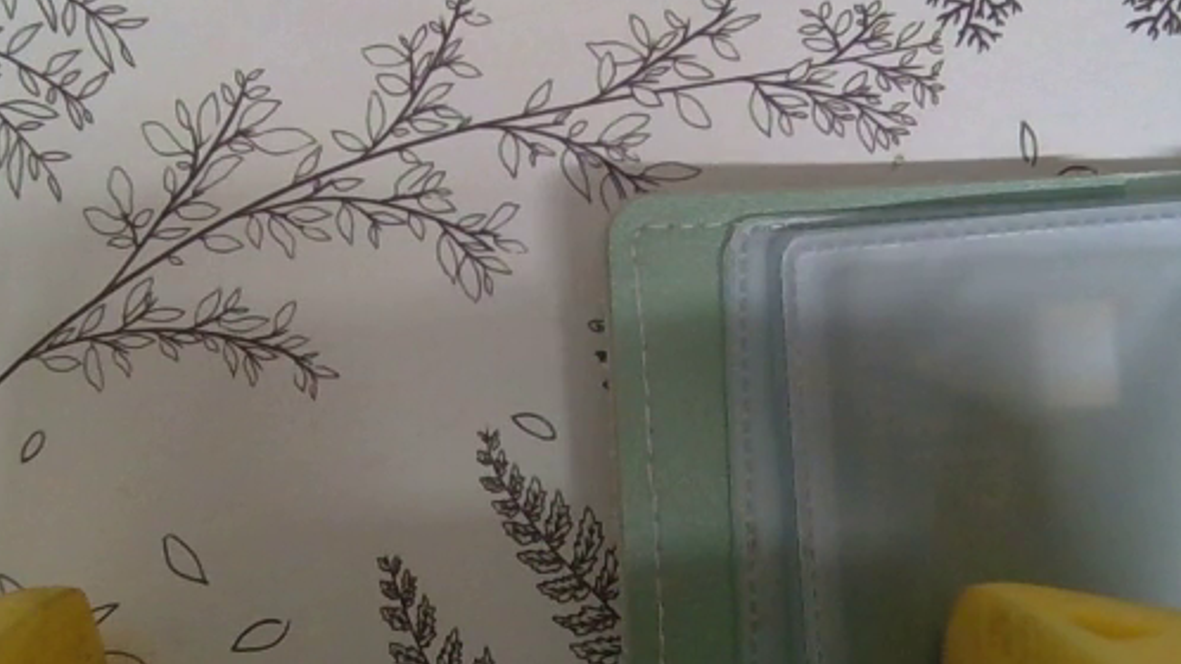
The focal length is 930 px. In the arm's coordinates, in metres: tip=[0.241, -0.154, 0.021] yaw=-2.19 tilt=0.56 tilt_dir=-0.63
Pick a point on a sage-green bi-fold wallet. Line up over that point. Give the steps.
Sage-green bi-fold wallet: pixel (902, 397)
Going straight down, the gripper lands at: (556, 602)
Offset right in the picture ≈ 0.038 m
Offset up in the picture ≈ 0.022 m
Picture right, in the arm's axes = (cos(yaw), sin(yaw)) = (cos(-2.19), sin(-2.19)) = (-0.580, -0.814)
Picture up, in the arm's axes = (-sin(yaw), cos(yaw)) = (0.814, -0.580)
Move = offset right × picture right + offset up × picture up = 0.038 × (-0.580, -0.814) + 0.022 × (0.814, -0.580) = (-0.004, -0.044) m
New position = tip + move = (0.241, -0.154) + (-0.004, -0.044) = (0.237, -0.198) m
Distance to move = √((-0.004)² + (-0.044)²) = 0.044 m
Lined up to begin with (within 0.02 m)? 0.044 ≥ 0.02, so no
